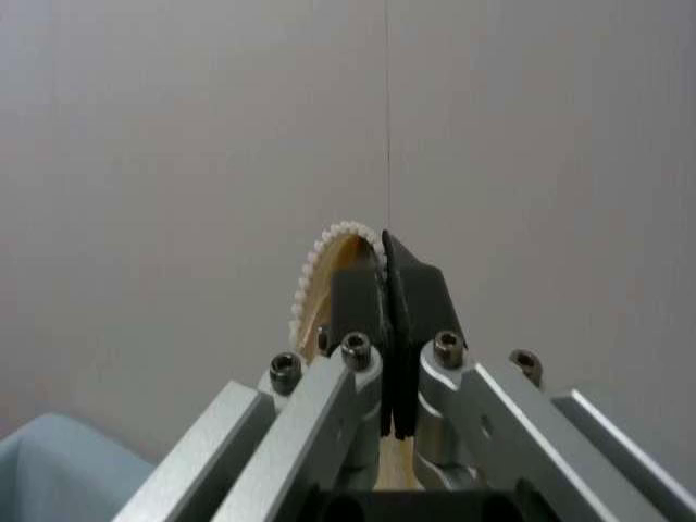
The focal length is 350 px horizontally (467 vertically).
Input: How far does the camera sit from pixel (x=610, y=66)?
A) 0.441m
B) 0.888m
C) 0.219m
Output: A)
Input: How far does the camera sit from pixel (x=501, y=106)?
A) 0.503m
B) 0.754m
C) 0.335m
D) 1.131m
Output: A)
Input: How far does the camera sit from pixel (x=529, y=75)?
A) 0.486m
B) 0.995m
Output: A)
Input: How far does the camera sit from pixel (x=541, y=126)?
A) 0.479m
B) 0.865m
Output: A)
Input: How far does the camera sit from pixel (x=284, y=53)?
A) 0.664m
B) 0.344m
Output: A)
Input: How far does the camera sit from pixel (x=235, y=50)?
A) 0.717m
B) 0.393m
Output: A)
